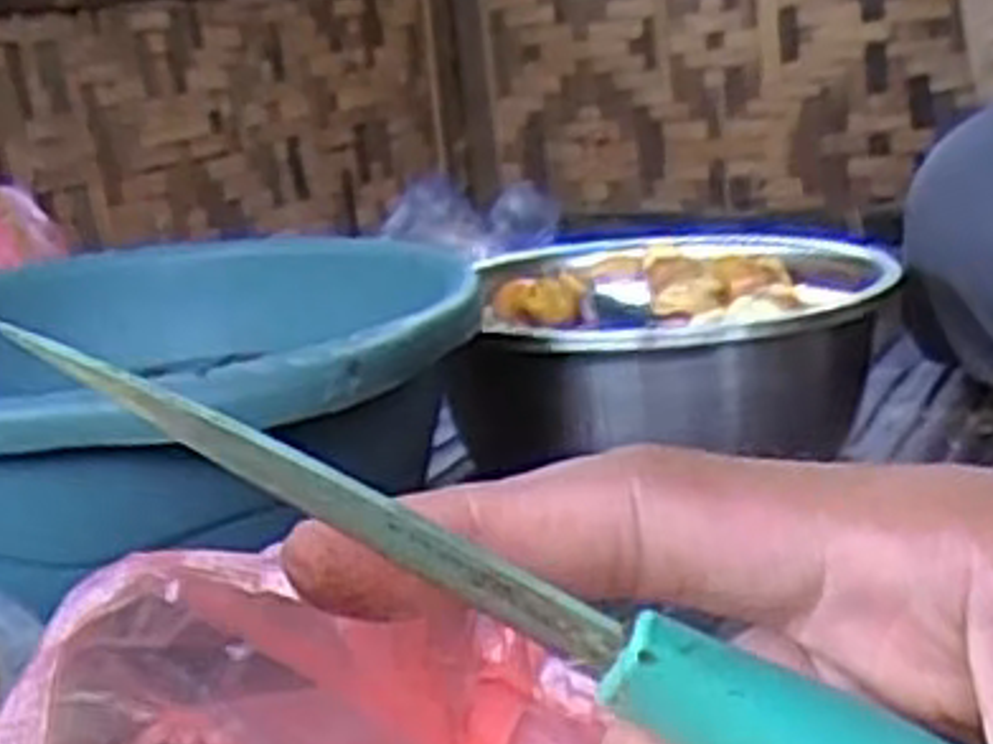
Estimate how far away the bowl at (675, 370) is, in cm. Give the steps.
Opposite edges: (450, 361), (875, 341)
Actual size ~ 26.0 cm
Size in the image = sqrt((875 - 450)**2 + (361 - 341)**2) = 425 px
Focal length ~ 1470 px
Distance from the camera = focal length * actual size / size in the image = 1470 * 26.0 / 425 = 89.9 cm
